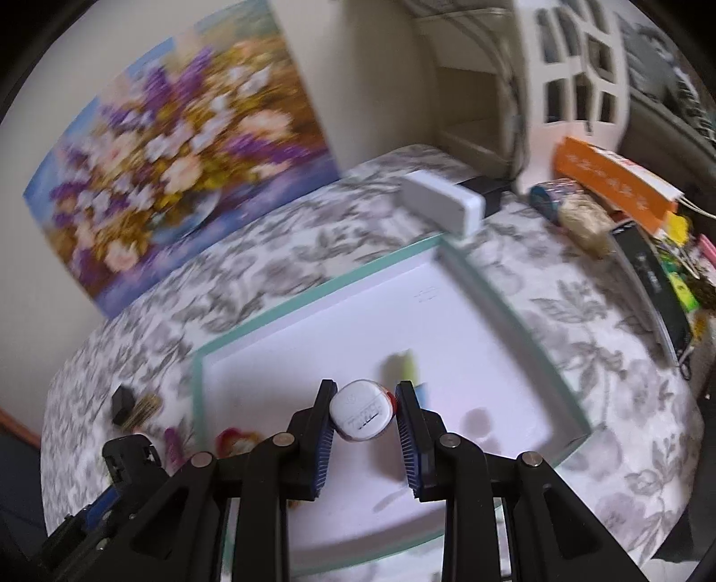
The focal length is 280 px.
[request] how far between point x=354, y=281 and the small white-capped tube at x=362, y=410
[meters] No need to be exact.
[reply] 0.18 meters
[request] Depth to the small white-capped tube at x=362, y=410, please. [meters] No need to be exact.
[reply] 0.09 meters
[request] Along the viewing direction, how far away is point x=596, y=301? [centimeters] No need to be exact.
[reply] 20 centimeters
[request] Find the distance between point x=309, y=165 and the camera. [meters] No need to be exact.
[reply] 0.39 meters
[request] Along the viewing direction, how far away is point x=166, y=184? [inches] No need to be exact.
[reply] 13 inches
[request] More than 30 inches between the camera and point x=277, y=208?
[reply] no
